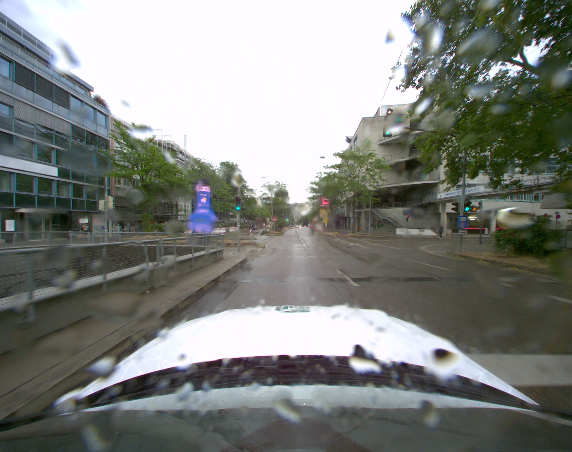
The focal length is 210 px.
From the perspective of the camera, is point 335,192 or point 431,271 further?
point 335,192

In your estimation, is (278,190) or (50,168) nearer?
(50,168)

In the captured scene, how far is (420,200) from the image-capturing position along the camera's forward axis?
34.6m

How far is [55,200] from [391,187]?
46.3 metres

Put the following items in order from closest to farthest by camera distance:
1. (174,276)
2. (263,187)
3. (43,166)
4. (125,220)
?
(174,276) → (43,166) → (125,220) → (263,187)

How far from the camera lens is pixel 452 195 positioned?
86.6 feet

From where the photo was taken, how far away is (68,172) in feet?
73.6

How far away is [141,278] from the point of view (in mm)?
4572

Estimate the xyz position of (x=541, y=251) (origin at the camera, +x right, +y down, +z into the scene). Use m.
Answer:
(10.34, 1.09, 8.79)

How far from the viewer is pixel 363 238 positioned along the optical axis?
94.5 ft

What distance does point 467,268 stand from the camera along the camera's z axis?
7795mm

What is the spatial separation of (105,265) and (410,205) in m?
42.5

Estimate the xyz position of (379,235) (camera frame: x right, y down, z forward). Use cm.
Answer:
(1387, 163, 3328)

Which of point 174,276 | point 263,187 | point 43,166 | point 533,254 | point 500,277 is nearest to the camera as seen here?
point 174,276

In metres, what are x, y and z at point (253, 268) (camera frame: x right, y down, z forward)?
(-1.38, 1.61, 7.97)

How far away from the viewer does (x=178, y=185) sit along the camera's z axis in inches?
1154

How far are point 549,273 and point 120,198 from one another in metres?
39.3

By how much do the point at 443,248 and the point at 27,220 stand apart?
34.9m

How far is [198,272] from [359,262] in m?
6.48

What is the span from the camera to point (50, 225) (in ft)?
70.0

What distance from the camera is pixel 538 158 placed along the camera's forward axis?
542 inches

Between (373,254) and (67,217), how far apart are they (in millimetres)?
30484

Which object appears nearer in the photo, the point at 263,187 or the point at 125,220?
the point at 125,220
